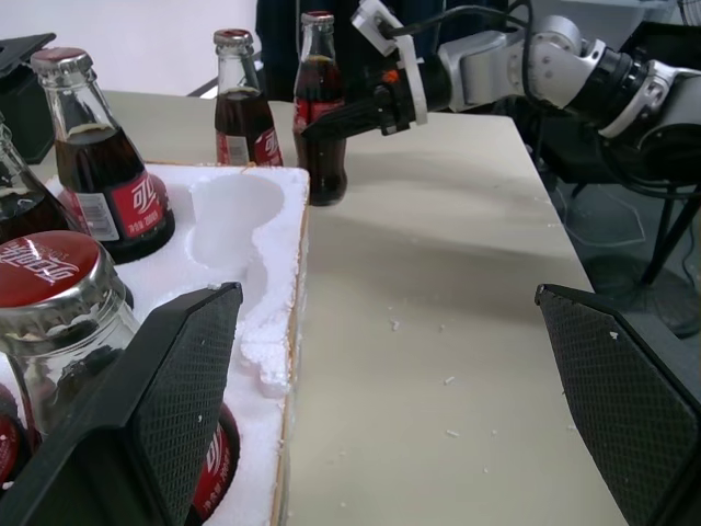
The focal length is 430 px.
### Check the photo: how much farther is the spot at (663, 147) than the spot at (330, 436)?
3.2 in

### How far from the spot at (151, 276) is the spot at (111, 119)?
3.7 in

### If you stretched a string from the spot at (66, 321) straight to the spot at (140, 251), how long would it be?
7.7 in

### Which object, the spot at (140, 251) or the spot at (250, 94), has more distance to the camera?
the spot at (250, 94)

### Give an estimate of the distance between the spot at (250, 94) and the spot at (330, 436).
10.0 in

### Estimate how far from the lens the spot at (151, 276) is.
10.2 in

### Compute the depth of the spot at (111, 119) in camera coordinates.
9.8 in

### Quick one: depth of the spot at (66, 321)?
3.5 in

